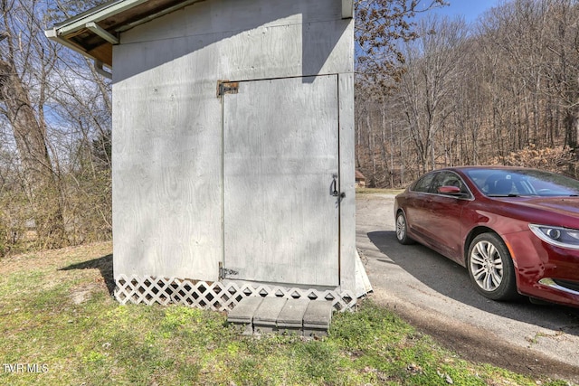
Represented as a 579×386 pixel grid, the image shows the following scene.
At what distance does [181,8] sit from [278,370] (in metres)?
3.86

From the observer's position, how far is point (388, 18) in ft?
30.0

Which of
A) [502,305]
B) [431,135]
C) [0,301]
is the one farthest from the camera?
[431,135]

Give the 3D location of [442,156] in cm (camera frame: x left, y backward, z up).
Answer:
(-1463, -2811, 345)

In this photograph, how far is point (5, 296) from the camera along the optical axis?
158 inches

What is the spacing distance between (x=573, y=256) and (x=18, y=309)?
231 inches

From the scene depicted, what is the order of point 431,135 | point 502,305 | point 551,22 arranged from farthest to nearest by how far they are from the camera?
point 431,135 → point 551,22 → point 502,305

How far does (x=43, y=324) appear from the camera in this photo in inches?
122

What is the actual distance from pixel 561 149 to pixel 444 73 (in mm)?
10519

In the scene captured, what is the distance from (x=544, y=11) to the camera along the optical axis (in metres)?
17.7

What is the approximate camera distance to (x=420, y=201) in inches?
199

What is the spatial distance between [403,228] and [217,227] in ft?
12.7

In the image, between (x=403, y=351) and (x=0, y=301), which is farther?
(x=0, y=301)

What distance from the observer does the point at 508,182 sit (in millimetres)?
3852

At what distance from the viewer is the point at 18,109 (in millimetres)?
7742

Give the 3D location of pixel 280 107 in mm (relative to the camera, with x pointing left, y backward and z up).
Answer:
(92, -3168, 924)

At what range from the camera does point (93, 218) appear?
24.5 ft

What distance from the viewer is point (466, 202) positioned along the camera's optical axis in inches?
151

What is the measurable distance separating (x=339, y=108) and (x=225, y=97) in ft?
4.19

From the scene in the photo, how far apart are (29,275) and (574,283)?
718 cm

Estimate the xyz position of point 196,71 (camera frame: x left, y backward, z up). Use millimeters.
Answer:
(1062, -3375, 1388)

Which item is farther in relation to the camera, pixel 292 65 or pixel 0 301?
pixel 0 301

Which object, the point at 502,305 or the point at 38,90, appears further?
the point at 38,90
